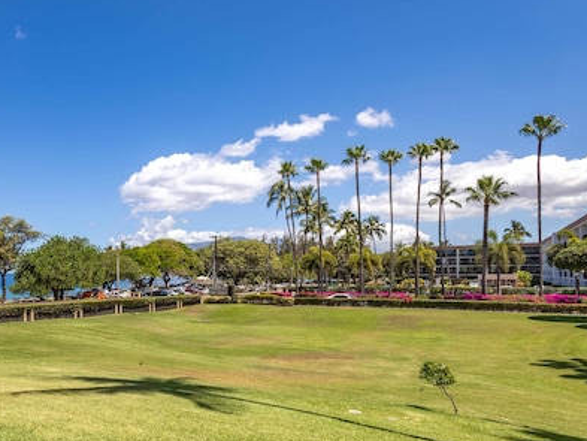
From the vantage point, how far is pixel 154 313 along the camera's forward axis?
141 feet

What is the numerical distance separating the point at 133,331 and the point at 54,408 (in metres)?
24.6

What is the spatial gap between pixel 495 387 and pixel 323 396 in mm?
7468

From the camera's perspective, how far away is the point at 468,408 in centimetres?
1441

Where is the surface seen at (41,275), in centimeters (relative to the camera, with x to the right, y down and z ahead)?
(-2736, 599, 5033)

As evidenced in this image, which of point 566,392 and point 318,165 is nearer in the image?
point 566,392

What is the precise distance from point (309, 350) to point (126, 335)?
11703 millimetres

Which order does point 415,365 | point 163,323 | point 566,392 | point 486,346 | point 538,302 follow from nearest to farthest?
1. point 566,392
2. point 415,365
3. point 486,346
4. point 163,323
5. point 538,302

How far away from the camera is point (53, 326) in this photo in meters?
29.7

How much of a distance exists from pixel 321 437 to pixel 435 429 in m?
3.37

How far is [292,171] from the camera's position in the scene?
72243 mm

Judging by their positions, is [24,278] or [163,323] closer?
[163,323]

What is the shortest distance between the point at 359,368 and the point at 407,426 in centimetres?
1104

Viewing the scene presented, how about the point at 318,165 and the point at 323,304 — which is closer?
the point at 323,304

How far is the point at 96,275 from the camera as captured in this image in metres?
57.5

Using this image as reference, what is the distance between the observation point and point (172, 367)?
18.7m

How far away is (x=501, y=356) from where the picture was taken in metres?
26.5

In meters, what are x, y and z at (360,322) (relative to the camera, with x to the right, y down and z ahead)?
(5.29, 8.37, 41.60)

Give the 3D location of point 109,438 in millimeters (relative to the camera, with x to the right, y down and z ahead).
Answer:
(-2651, 3155, 6752)

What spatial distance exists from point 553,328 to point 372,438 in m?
31.9

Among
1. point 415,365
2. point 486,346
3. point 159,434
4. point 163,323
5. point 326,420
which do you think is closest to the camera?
point 159,434

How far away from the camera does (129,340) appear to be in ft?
92.0

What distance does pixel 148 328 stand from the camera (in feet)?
111
